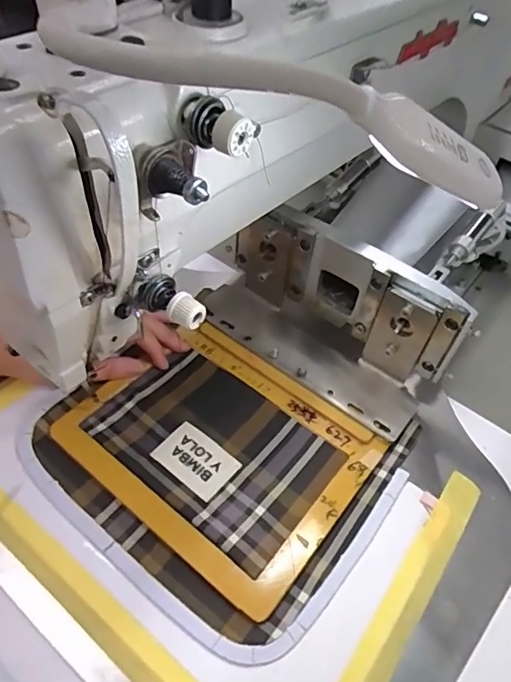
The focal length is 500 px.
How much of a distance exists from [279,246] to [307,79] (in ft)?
0.964

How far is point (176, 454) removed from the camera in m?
0.382

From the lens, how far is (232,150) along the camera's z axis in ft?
0.799

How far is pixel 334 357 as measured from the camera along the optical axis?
0.460 m

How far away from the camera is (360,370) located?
456 mm

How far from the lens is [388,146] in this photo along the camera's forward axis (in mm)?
183

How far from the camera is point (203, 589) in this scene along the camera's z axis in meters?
0.325

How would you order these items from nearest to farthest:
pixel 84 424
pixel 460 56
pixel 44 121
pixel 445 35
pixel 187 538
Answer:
pixel 44 121 → pixel 187 538 → pixel 84 424 → pixel 445 35 → pixel 460 56

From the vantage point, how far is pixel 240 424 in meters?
0.405

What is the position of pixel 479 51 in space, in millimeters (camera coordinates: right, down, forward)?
(224, -290, 497)

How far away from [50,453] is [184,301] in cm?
18.0

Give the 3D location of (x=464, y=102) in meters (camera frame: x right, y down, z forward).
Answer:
(0.238, -0.271, 0.562)

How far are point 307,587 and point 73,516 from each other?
0.552ft

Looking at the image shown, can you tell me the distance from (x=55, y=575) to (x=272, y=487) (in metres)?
0.158

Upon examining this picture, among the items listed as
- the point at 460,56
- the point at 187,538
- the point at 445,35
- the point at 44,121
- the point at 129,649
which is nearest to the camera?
the point at 44,121

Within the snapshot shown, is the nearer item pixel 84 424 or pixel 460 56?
pixel 84 424

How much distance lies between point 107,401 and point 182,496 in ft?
0.345

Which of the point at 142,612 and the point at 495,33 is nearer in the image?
the point at 142,612

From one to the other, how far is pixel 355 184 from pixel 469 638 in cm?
39.0

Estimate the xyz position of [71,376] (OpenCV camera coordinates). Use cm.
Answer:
(-11.7, 2.2, 31.4)

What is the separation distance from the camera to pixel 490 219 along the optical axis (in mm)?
453

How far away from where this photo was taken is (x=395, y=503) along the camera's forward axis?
0.372 m

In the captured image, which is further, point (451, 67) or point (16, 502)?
point (451, 67)
